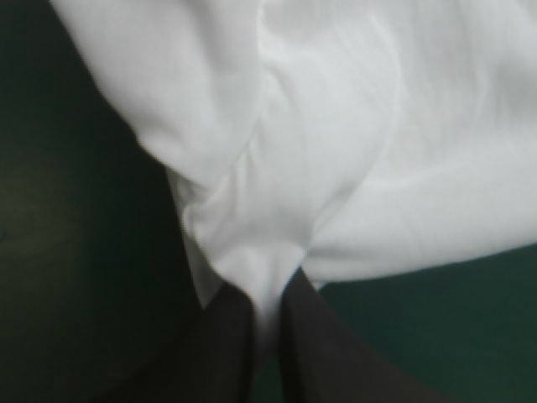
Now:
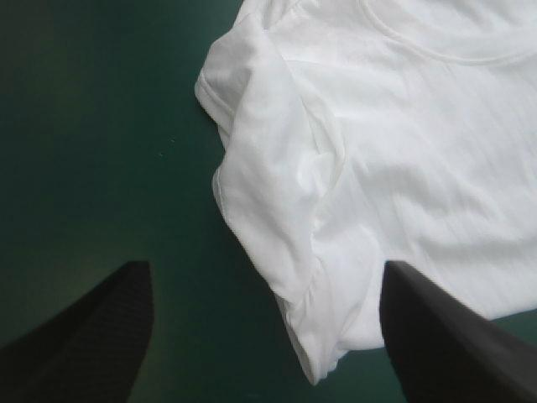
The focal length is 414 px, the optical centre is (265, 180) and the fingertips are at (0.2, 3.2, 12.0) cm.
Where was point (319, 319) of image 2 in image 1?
[269, 218]
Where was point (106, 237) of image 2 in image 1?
out of view
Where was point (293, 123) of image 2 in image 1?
out of view
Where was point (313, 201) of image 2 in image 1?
out of view
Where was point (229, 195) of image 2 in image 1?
out of view
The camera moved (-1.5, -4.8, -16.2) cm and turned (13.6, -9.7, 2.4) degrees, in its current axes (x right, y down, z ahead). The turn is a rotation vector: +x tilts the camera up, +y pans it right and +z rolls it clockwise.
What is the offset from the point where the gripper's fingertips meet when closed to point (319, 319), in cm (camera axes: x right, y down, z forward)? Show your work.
Same point in image 1: (269, 218)
Lens distortion: small
Without the rotation = (269, 218) rotated by (-13.6, 9.7, -2.4) degrees = (346, 321)
Disparity in x = 346 - 319 = 27 px
Pixels from centre = 346 - 265 = 81 px
Depth = (focal length × move right - pixels from centre × move ahead) / disparity = (414 × (-1.5) - 81 × (-16.2)) / 27 = (-621 - (-1312.2)) / 27 = 691.2 / 27 = 25.6 cm
Right of the camera = (x - centre x) × depth / focal length = (319 - 265) × 25.6 / 414 = 3.3 cm
Down from the camera = (y - centre y) × depth / focal length = (319 - 180) × 25.6 / 414 = 8.6 cm
From the fingertips = (right, down, depth) - fingertips = (3.3, 8.6, 25.6) - (0.2, 3.2, 12.0) = (3.1, 5.4, 13.6) cm
Between the fingers? no
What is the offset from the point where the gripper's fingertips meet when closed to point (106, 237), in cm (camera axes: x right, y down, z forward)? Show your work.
Same point in image 1: out of view, so can't triangulate
Estimated depth ≈ 30.7 cm
Right of the camera = (x - centre x) × depth / focal length = (106 - 265) × 30.7 / 414 = -11.8 cm
Down from the camera = (y - centre y) × depth / focal length = (237 - 180) × 30.7 / 414 = 4.2 cm
From the fingertips = (right, down, depth) - fingertips = (-11.8, 4.2, 30.7) - (0.2, 3.2, 12.0) = (-12.0, 1.0, 18.7) cm
Between the fingers? no
